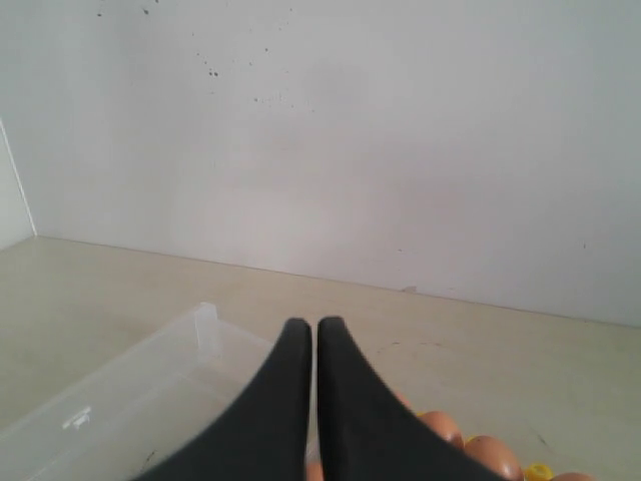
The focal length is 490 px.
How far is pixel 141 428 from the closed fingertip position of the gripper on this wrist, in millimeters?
482

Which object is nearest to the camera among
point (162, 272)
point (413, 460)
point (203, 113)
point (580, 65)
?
point (413, 460)

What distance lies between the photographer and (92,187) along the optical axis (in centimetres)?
97.2

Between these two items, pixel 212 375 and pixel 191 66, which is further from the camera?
pixel 191 66

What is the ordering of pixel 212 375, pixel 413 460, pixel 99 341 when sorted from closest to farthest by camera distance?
pixel 413 460
pixel 212 375
pixel 99 341

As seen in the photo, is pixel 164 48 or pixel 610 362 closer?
pixel 610 362

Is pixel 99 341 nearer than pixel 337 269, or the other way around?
pixel 99 341

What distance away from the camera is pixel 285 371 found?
0.09 metres

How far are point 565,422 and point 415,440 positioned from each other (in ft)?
1.66

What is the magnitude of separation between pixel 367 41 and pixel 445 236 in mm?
279

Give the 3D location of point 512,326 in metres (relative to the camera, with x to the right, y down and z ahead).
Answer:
(0.252, 0.138, 0.647)

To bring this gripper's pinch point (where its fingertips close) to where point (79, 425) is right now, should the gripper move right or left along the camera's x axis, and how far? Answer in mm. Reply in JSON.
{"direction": "left", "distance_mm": 245}

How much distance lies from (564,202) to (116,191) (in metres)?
0.77

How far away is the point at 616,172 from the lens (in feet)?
1.83

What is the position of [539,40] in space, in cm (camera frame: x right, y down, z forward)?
(23.8, -19.4, 53.8)

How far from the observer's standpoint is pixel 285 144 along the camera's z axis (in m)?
0.74

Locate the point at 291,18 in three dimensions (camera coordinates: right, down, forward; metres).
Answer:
(-0.035, -0.264, 0.652)

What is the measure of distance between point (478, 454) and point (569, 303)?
0.35 m

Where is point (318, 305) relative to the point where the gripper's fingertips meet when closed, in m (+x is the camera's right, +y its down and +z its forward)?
(0.001, 0.094, 0.611)

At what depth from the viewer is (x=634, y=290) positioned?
604 millimetres

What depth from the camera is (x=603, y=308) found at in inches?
24.78

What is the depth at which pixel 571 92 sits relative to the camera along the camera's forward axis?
21.45 inches

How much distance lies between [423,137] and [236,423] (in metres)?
0.60

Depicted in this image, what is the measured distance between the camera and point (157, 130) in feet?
2.74

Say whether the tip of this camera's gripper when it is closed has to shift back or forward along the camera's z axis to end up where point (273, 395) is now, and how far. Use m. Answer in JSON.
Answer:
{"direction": "back", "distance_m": 0.039}

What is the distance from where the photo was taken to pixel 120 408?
548mm

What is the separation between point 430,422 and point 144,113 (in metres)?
0.67
